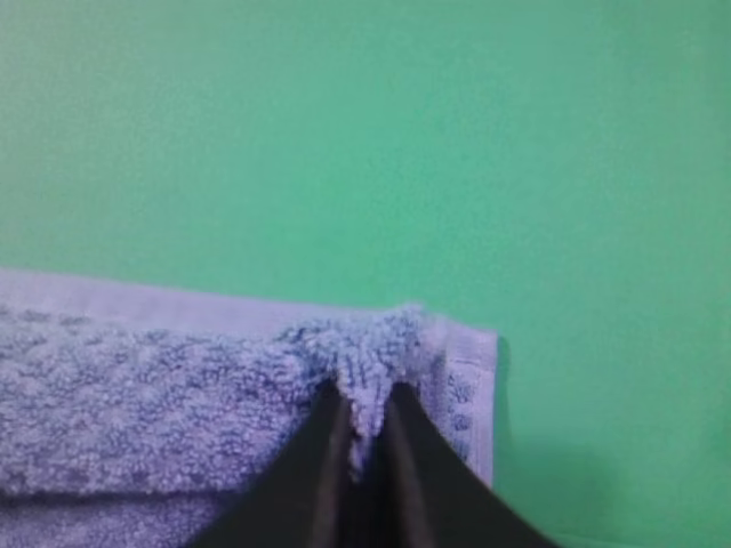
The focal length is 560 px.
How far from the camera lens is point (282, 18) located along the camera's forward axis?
0.215m

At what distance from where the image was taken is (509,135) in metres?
0.209

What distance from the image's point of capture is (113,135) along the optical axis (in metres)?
0.198

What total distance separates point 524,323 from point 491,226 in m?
0.036

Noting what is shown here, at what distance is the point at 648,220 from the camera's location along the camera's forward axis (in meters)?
0.206

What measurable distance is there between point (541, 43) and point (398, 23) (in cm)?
5.6

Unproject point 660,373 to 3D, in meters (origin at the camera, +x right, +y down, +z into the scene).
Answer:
(0.101, 0.039, 0.194)

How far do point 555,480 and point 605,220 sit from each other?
0.092 m

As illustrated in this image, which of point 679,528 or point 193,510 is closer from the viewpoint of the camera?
point 193,510

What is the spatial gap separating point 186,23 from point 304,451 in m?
0.178

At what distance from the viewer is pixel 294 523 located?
2.72 inches

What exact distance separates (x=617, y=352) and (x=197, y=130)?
16.5 cm

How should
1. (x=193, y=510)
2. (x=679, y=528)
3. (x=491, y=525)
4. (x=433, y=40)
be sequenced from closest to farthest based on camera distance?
(x=491, y=525) → (x=193, y=510) → (x=679, y=528) → (x=433, y=40)

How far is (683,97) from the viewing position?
0.714 feet

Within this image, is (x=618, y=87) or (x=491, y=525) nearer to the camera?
(x=491, y=525)

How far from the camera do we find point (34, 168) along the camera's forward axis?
195 millimetres

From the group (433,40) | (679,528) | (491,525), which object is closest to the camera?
(491,525)

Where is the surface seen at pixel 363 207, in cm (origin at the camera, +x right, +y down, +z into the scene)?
(-0.1, -1.8, 19.7)

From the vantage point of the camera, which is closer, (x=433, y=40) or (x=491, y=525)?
(x=491, y=525)

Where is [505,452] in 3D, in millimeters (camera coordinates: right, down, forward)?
(45, 62, 183)

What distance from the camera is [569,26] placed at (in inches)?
8.71

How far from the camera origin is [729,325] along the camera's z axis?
19.9cm
